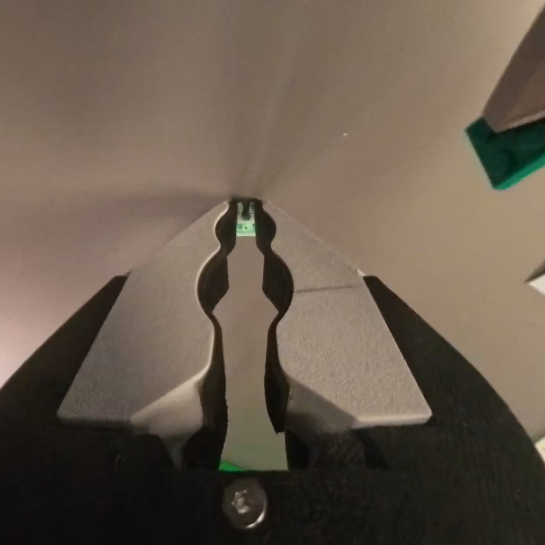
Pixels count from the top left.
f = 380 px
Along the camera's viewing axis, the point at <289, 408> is 0.075 m out.
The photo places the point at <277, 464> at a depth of 0.307 m.
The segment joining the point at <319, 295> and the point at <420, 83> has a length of 0.088 m.
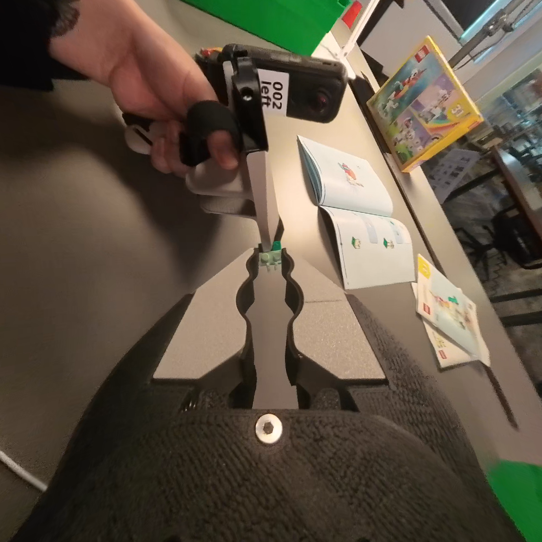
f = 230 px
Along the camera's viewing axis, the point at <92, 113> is 0.200 m out.
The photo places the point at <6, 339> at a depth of 0.128 m.
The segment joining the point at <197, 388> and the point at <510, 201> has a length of 6.255 m.
